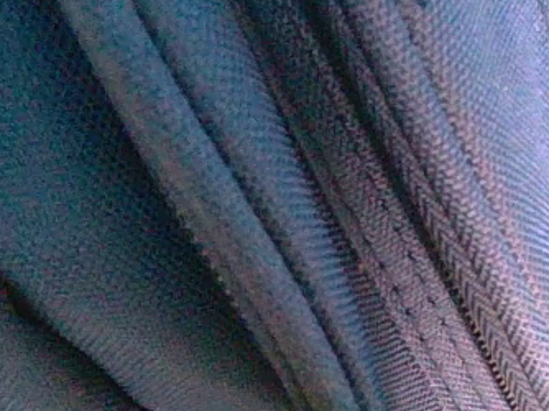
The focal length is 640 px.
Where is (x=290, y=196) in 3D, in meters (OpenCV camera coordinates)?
(0.002, -0.001, 0.071)

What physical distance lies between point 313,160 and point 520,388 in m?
0.045

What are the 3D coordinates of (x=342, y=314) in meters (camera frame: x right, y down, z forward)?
(0.008, 0.013, 0.074)

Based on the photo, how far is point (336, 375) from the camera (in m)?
0.071

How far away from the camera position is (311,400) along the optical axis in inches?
2.77

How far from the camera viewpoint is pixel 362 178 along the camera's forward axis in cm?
7.3

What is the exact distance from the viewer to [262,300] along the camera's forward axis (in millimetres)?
67

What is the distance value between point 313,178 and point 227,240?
0.52 inches

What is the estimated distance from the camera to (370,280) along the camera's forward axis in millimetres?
77

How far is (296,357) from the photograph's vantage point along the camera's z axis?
0.069 metres

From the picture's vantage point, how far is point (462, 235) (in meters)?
0.075

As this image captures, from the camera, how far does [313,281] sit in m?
0.071

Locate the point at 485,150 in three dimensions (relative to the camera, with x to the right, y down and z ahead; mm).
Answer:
(25, -7, 74)

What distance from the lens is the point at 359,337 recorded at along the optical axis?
0.075 m
